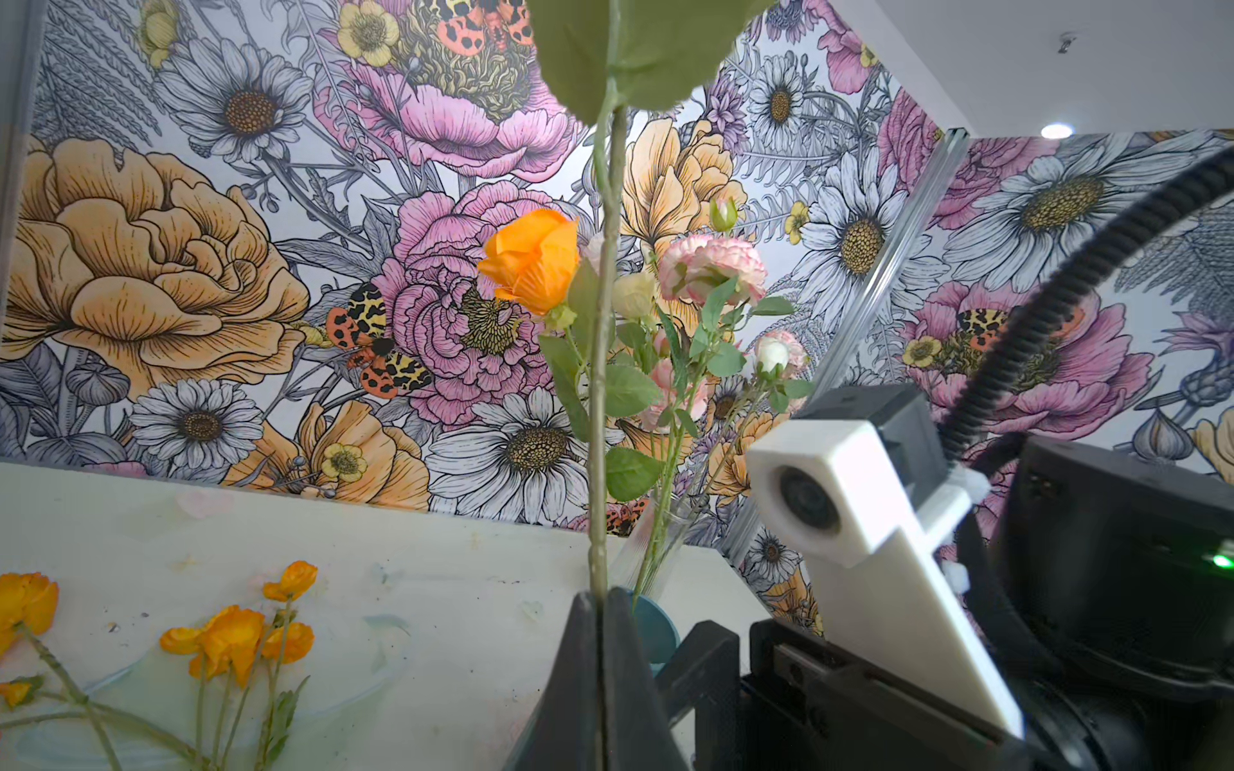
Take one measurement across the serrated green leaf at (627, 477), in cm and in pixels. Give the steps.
Actual size ≈ 3.3 cm
Opposite edges: (618, 500), (638, 452)
Apparent size = √((638 - 618)² + (500 - 452)²) = 52 px
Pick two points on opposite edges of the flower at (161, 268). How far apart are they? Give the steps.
Actual size ≈ 26.0 cm
Opposite edges: (144, 393), (176, 159)
Apparent size = √((176 - 144)² + (393 - 159)²) = 236 px
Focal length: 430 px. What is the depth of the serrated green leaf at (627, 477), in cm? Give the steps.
Distance = focal length · actual size / apparent size = 430 · 3.3 / 52 = 27.3 cm
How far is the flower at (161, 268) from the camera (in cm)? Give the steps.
Distance = focal length · actual size / apparent size = 430 · 26.0 / 236 = 47.4 cm
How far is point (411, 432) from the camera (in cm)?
66.0
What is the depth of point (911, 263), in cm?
87.7
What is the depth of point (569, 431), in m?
0.769
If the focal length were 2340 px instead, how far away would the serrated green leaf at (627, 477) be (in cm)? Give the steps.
Distance = focal length · actual size / apparent size = 2340 · 3.3 / 52 = 148.5 cm
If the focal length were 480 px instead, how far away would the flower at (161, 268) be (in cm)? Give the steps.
Distance = focal length · actual size / apparent size = 480 · 26.0 / 236 = 52.9 cm
